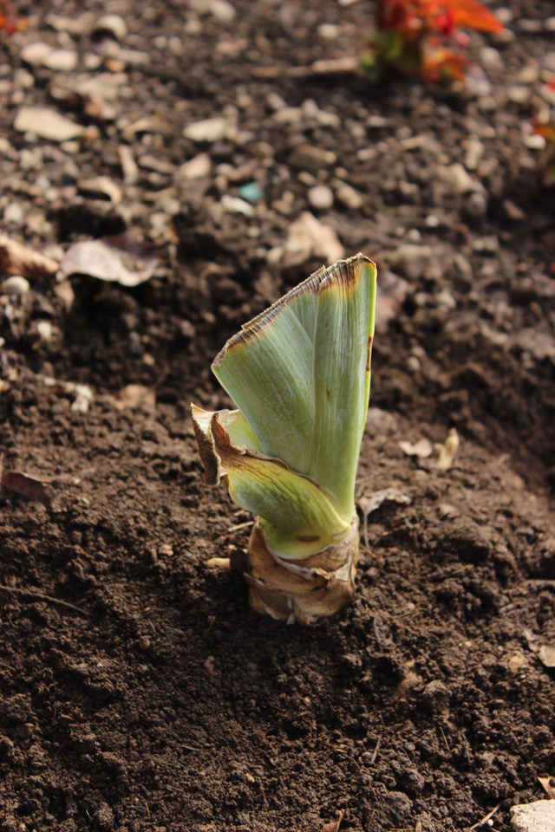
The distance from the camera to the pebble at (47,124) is 56.2 centimeters.
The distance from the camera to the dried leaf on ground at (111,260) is 49.1 centimeters.
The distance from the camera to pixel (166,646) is 37.8 centimeters.
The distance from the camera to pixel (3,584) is 38.6 centimeters.
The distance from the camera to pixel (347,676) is 37.8 centimeters.
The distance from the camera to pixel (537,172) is 61.8 centimeters.
